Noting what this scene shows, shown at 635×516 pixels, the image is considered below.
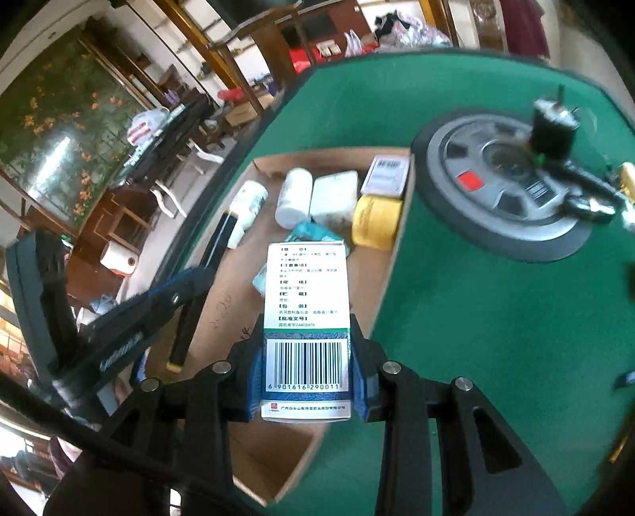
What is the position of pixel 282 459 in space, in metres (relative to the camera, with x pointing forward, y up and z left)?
(0.145, -0.153, 0.018)

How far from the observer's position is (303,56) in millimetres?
1582

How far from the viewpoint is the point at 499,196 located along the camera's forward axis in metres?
0.162

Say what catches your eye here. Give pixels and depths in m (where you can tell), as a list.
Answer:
- black stand (554, 135)
- grey weight plate (500, 191): 0.163 m
- green felt table (496, 337): 0.124 m
- white medicine carton (306, 302): 0.095 m

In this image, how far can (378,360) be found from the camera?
3.11 inches

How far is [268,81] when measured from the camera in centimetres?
179.3

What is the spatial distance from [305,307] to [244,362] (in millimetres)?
32

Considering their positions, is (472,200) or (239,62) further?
(239,62)

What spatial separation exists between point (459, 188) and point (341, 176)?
0.113 metres

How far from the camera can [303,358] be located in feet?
0.285

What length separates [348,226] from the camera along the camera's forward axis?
8.16 inches

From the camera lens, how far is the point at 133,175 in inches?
43.74

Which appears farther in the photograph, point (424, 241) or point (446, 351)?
point (424, 241)

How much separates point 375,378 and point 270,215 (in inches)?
8.95

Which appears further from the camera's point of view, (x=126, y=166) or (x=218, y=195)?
(x=126, y=166)

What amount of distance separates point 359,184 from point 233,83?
2.732 meters

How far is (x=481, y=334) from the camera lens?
0.131 meters

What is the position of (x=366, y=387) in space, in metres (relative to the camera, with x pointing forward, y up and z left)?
(0.068, -0.039, -0.019)
